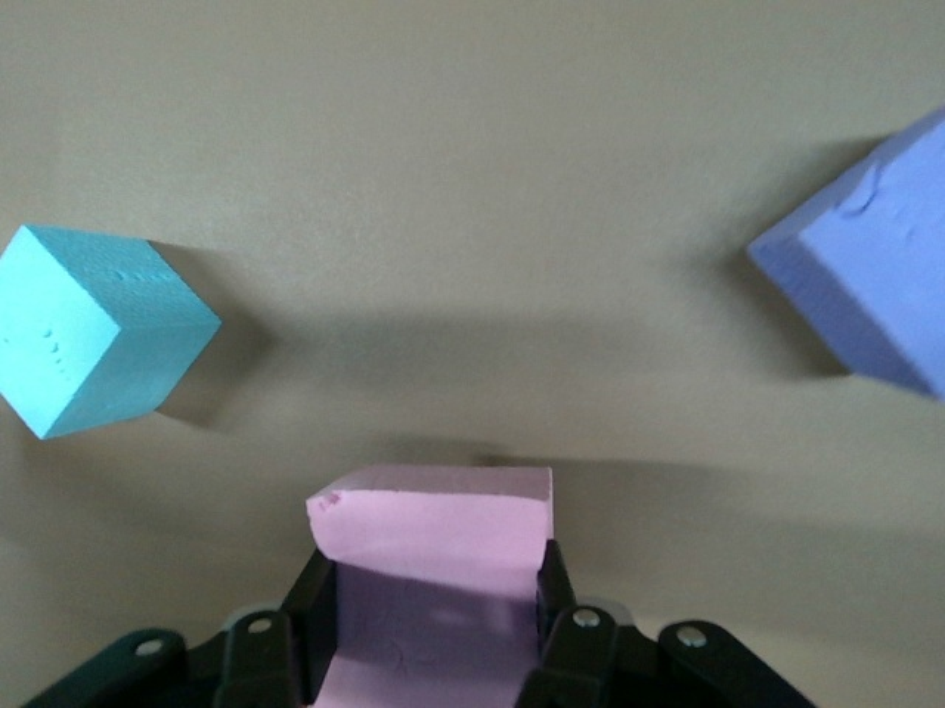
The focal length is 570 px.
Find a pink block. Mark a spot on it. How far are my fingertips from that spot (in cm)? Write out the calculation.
Where the fingertips would meet: at (437, 564), depth: about 16.4 cm
Pink block: at (437, 546), depth: about 13.9 cm
Forward = object depth - fingertip depth = 13.9 - 16.4 = -2.5 cm
Right of the fingertips: about 0.2 cm
Down from the fingertips: about -1.3 cm
Total distance = sqrt(forward^2 + right^2 + down^2) = sqrt((-2.5)^2 + 0.2^2 + (-1.3)^2) = 2.8 cm
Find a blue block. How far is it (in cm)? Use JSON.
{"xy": [104, 328], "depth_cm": 21.0}
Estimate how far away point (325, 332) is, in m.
0.25
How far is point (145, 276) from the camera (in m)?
0.25
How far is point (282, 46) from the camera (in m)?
0.24
